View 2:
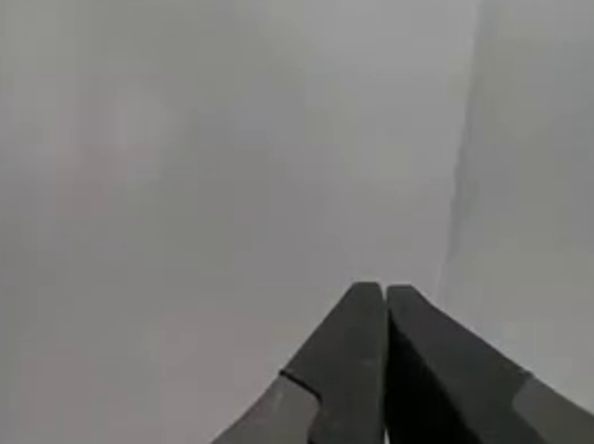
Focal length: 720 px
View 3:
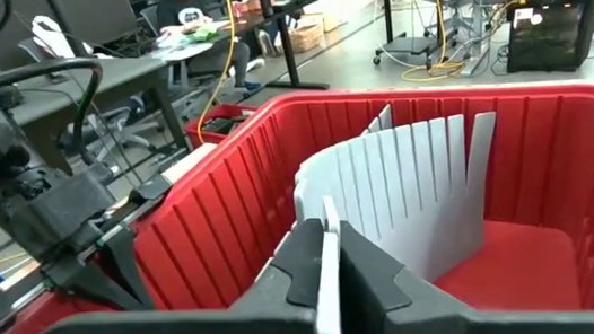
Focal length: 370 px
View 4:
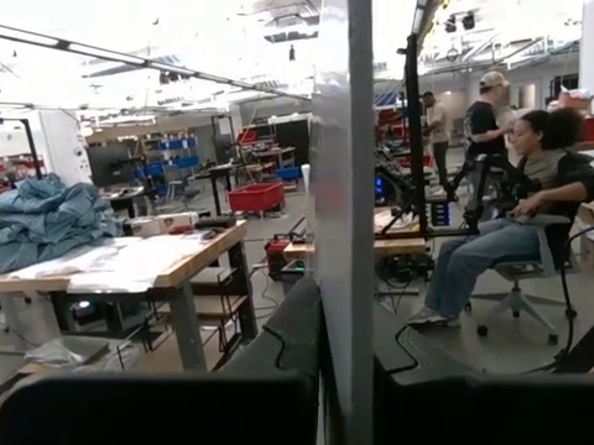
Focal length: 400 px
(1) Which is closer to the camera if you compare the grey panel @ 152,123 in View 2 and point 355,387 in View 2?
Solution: Point 355,387 in View 2
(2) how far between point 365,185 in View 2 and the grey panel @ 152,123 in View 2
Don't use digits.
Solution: Four centimetres
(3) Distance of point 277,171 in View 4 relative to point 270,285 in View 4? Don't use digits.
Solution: Two hundred nine centimetres
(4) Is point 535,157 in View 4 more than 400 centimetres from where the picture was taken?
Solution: No
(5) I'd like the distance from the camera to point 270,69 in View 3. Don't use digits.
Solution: Four hundred nine centimetres
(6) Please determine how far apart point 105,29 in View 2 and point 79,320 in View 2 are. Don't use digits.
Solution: Five centimetres
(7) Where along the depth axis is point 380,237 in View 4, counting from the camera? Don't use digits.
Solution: Two hundred twenty-two centimetres
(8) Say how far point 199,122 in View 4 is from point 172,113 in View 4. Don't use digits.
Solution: Thirty-seven centimetres
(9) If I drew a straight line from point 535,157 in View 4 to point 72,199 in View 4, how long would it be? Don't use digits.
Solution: Two hundred thirty-eight centimetres
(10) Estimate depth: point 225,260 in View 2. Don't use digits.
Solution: Fourteen centimetres
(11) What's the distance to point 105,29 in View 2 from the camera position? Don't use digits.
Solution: Twelve centimetres
